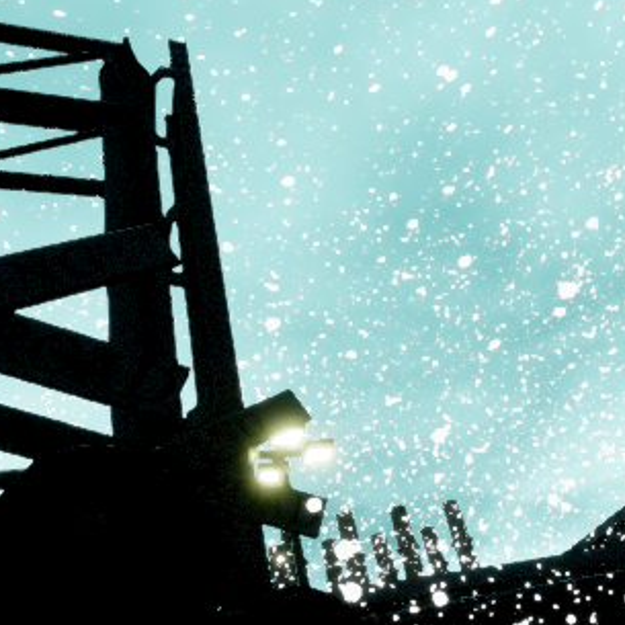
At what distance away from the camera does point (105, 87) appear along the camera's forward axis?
19.8ft

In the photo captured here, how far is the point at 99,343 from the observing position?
2709 millimetres

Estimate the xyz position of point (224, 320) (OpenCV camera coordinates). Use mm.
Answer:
(-562, 88, 4588)

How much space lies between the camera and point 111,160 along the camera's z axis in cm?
584

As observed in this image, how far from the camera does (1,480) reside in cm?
225

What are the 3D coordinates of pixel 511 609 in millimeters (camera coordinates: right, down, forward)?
(8825, 13222, 26792)

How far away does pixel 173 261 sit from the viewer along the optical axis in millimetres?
3044

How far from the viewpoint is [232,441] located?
373 centimetres

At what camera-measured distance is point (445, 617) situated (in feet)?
84.9

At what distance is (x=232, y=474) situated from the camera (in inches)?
143

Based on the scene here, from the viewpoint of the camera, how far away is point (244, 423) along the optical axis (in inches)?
151
